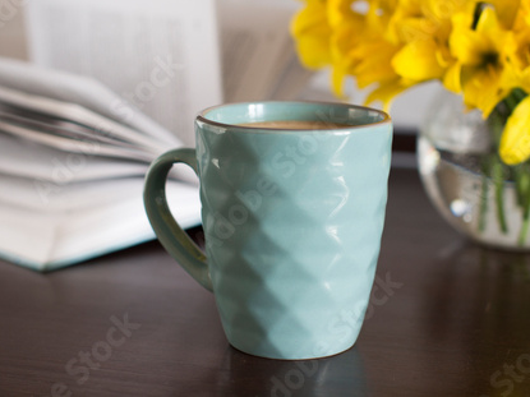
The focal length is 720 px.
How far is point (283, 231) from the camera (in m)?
0.406
